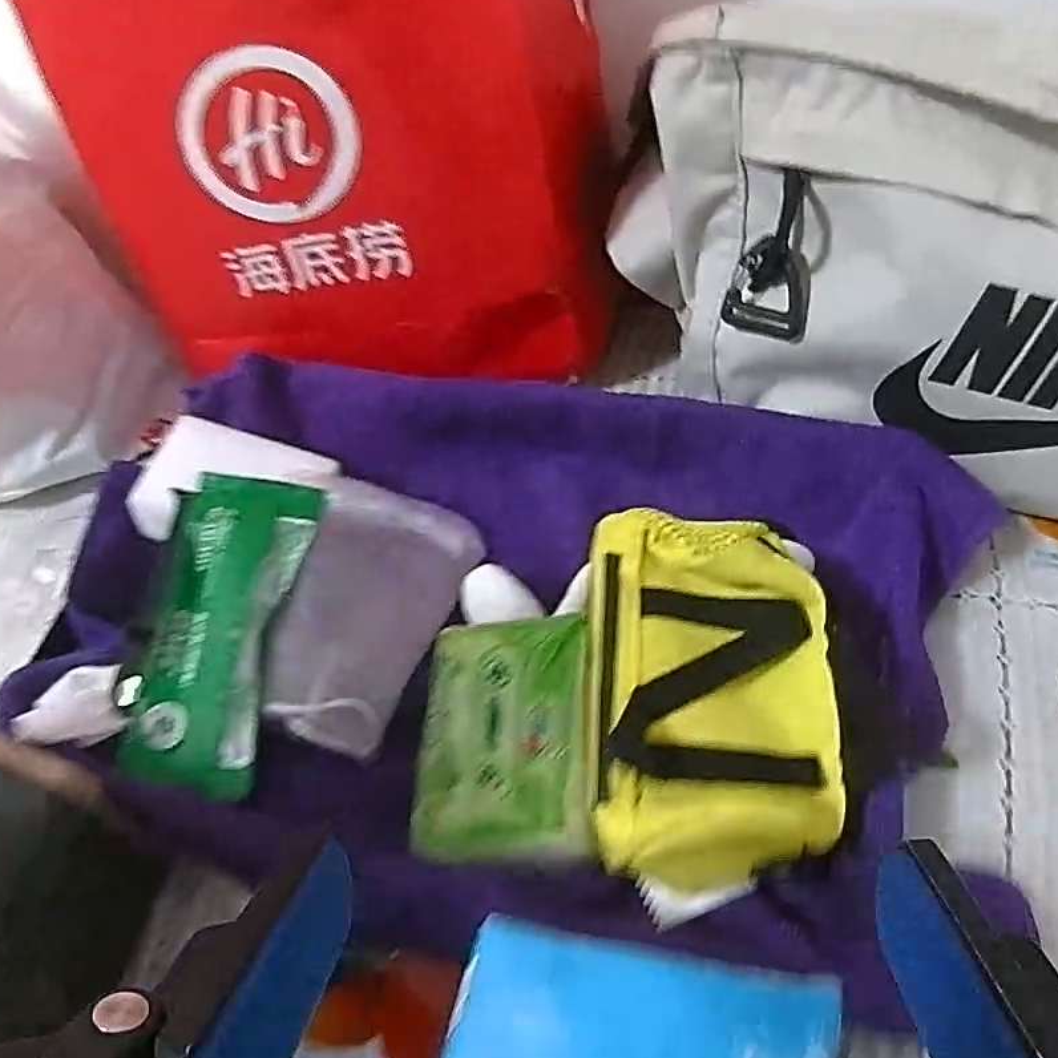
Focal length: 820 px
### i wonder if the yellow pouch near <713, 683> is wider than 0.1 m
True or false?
false

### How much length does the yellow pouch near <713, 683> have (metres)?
0.106

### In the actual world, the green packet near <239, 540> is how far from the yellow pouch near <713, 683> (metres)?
0.189

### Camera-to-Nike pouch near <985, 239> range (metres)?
0.238

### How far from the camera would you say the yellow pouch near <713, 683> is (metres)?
0.224

